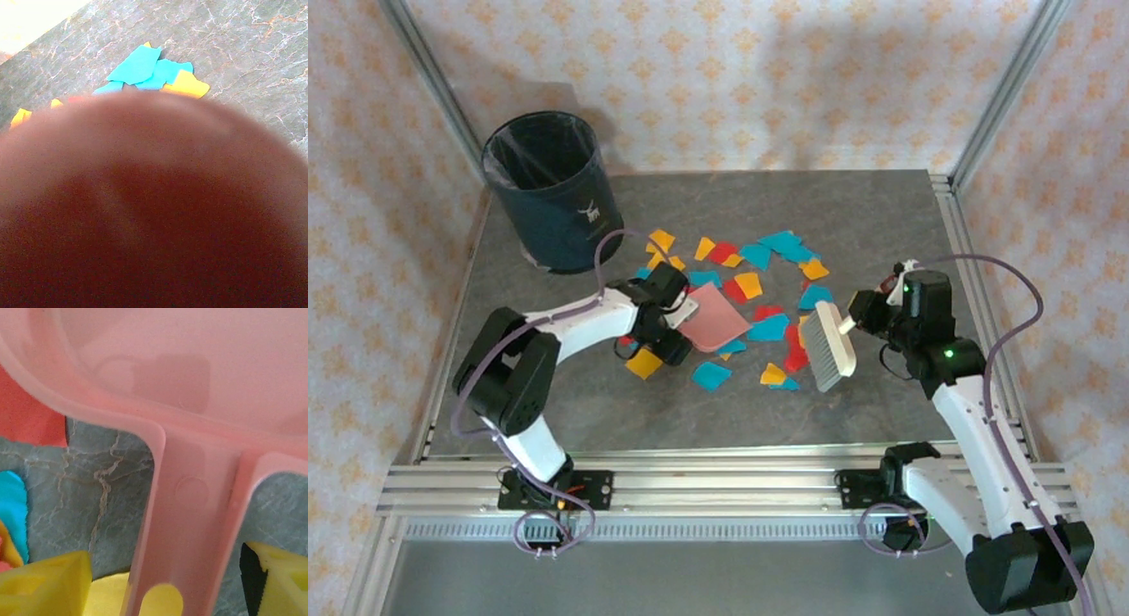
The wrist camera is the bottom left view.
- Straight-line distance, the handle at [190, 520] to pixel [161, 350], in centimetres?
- Approx. 6.0 centimetres
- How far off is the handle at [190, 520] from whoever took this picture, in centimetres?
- Approx. 7.9 centimetres
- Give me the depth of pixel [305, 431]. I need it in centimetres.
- Approx. 9.4 centimetres
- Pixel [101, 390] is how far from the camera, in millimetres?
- Approx. 93 millimetres
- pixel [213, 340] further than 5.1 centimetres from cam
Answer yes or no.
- Yes
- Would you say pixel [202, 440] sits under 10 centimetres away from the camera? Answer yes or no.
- Yes
